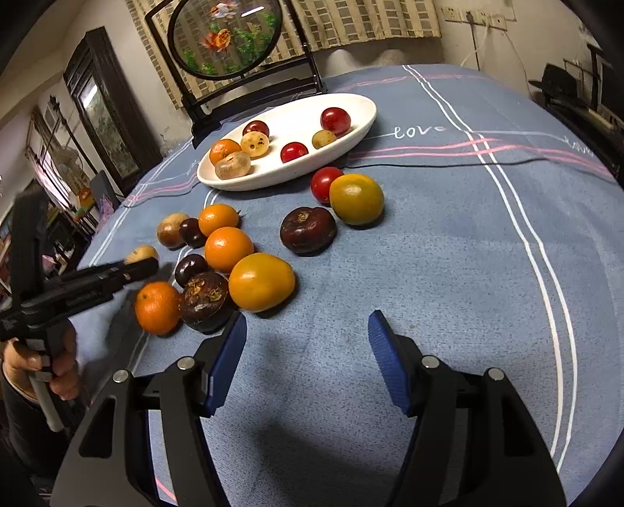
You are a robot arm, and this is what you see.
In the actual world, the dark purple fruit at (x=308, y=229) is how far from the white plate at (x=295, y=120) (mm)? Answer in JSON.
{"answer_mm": 283}

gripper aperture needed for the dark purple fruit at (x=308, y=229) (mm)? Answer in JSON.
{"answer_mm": 40}

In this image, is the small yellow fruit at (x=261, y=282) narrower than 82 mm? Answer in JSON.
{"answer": true}

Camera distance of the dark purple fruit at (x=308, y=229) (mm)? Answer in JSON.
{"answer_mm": 162}

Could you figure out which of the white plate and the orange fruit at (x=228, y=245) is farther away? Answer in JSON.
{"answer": "white plate"}

